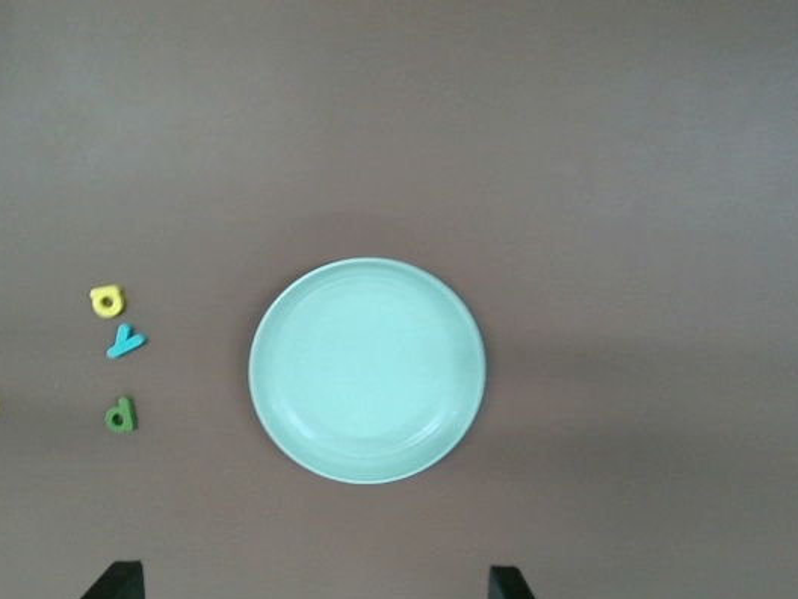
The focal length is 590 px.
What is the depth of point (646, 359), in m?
0.51
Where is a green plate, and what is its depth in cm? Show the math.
Pixel: (368, 371)
Endpoints: (248, 370), (485, 370)
Size in the image = 485 - 248 = 237 px
Actual size ~ 20.0 cm
Depth = focal length * actual size / size in the image = 590 * 20.0 / 237 = 49.8 cm
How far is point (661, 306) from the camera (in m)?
0.50
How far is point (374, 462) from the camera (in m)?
0.53
